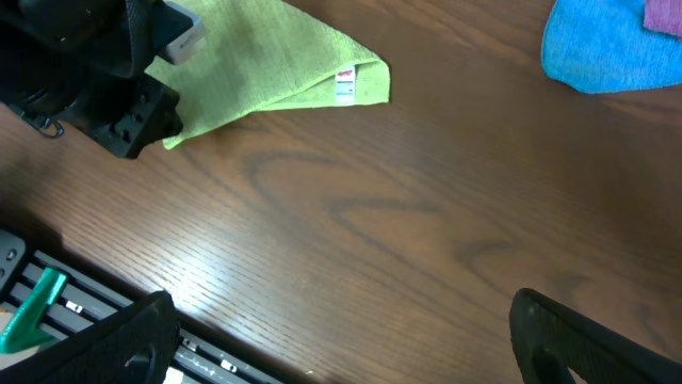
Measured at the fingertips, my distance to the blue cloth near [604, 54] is 0.431 m.
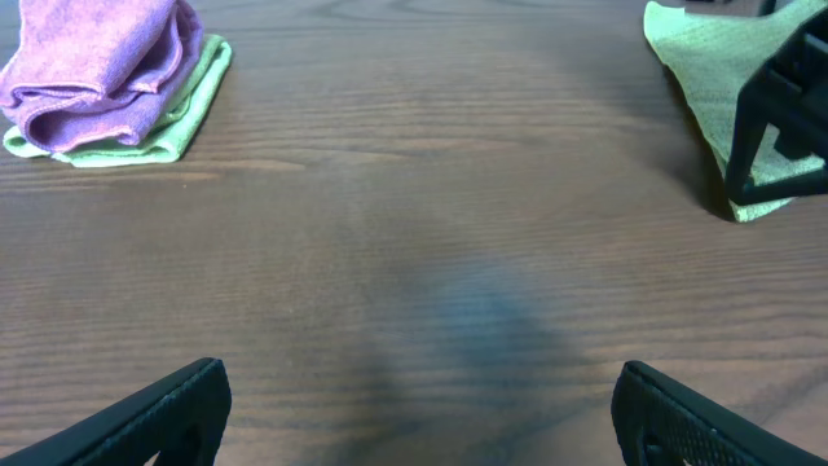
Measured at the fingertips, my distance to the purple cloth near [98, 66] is 0.292 m.
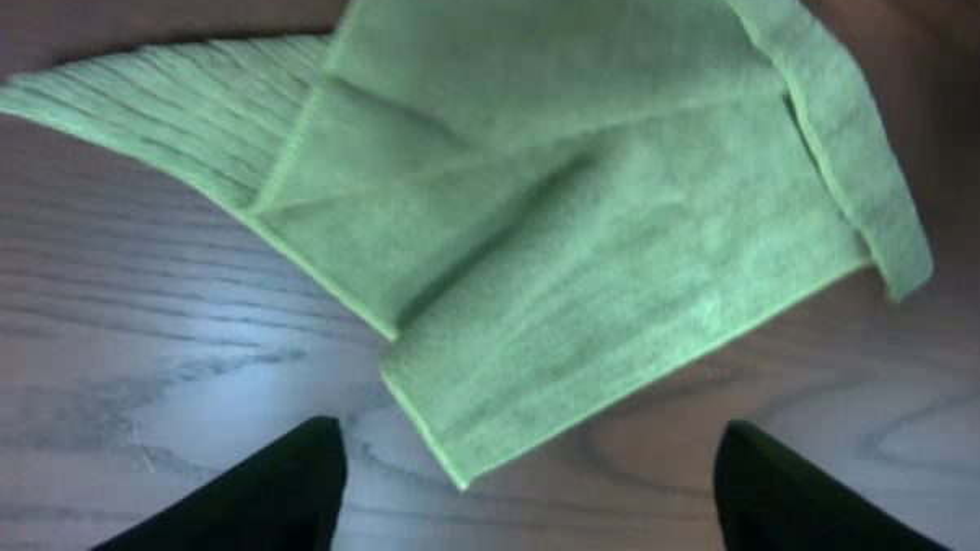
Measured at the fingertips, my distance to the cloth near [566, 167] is 0.154 m.
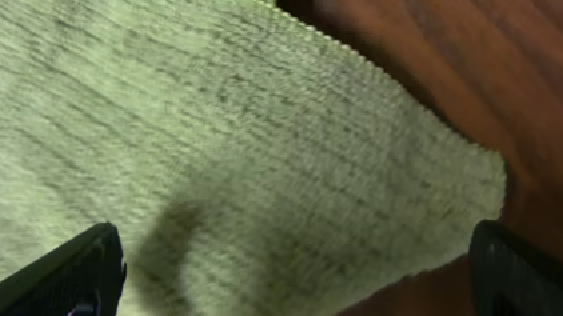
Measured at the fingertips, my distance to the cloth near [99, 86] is 0.094 m.
